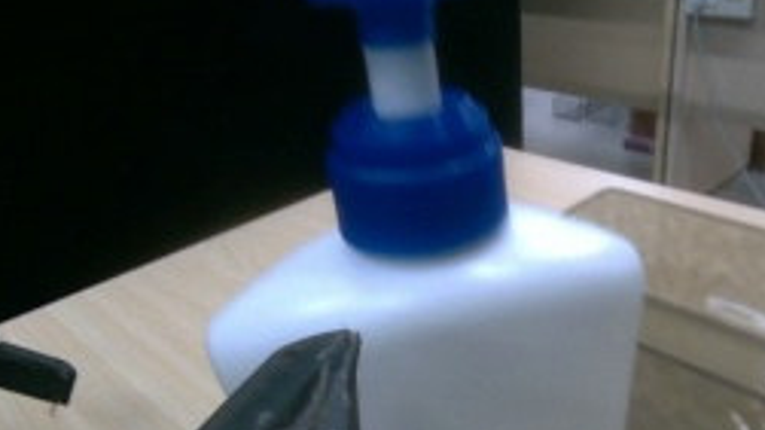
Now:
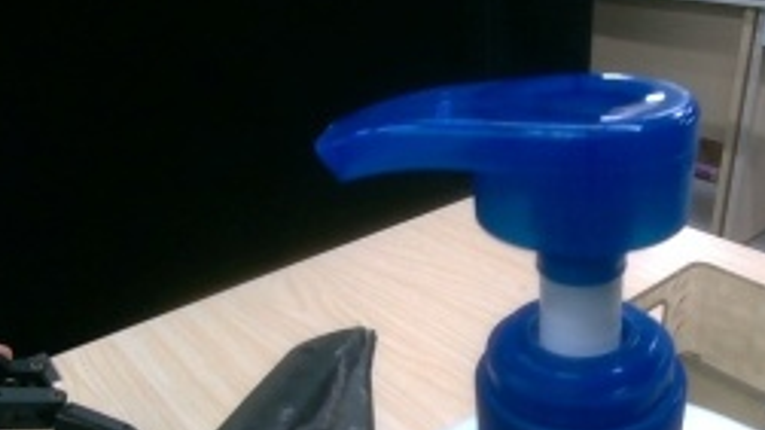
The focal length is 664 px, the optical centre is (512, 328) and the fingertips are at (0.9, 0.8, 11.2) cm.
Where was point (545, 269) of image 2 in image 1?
[366, 35]
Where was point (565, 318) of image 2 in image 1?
[390, 86]
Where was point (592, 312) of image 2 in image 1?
[411, 74]
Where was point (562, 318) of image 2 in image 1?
[387, 87]
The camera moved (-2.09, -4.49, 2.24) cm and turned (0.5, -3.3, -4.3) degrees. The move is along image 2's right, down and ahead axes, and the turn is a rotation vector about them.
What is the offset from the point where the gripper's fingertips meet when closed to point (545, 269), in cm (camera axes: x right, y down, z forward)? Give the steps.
Same point in image 1: (366, 35)
Lens distortion: small
Corrected for the turn = (366, 35) rotated by (-0.5, 3.3, 4.3) degrees = (428, 36)
Parallax in y = 36 - 269 = -233 px
Pixels from centre = 36 - 328 = -292 px
Depth = (focal length * move down - pixels from centre * move ahead) / parallax = (664 * (-4.49) - (-292) * 2.24) / (-233) = (-2981.36 - (-654.08)) / (-233) = -2327.28 / (-233) = 10.0 cm
Right of the camera = (x - centre x) * depth / focal length = (545 - 512) * 10.0 / 664 = 0.5 cm
Down from the camera = (y - centre y) * depth / focal length = (269 - 328) * 10.0 / 664 = -0.9 cm
From the fingertips = (right, down, depth) - fingertips = (0.5, -0.9, 10.0) - (0.9, 0.8, 11.2) = (-0.4, -1.7, -1.2) cm
If I closed now, would that point be between the fingertips? no
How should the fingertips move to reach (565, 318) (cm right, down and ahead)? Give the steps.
Same point in image 1: (390, 86)
Lens distortion: small
Corrected for the turn = (390, 86) rotated by (-0.5, 3.3, 4.3) degrees = (447, 88)
Parallax in y = 88 - 318 = -230 px
Pixels from centre = 88 - 328 = -240 px
Depth = (focal length * move down - pixels from centre * move ahead) / parallax = (664 * (-4.49) - (-240) * 2.24) / (-230) = (-2981.36 - (-537.6)) / (-230) = -2443.76 / (-230) = 10.6 cm
Right of the camera = (x - centre x) * depth / focal length = (565 - 512) * 10.6 / 664 = 0.8 cm
Down from the camera = (y - centre y) * depth / focal length = (318 - 328) * 10.6 / 664 = -0.2 cm
From the fingertips = (right, down, depth) - fingertips = (0.8, -0.2, 10.6) - (0.9, 0.8, 11.2) = (-0.1, -1.0, -0.6) cm
If I closed now, would that point be between the fingertips? maybe
